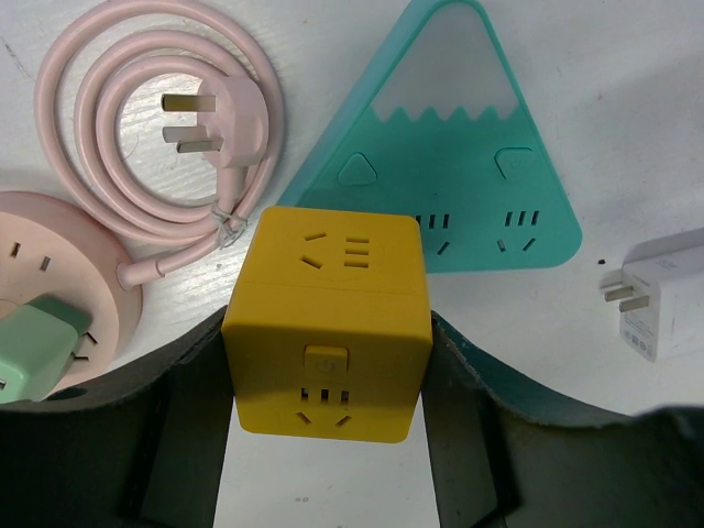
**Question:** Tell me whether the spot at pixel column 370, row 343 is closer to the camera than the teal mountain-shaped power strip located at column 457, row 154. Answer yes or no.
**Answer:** yes

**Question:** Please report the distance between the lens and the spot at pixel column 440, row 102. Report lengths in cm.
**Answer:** 16.2 cm

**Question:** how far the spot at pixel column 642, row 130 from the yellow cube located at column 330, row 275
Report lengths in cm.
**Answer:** 19.3 cm

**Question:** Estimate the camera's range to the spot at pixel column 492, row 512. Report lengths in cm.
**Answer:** 7.4 cm

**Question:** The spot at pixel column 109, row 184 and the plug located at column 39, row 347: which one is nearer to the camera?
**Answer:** the plug located at column 39, row 347

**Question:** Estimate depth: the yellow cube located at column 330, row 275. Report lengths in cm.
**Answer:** 13.1 cm

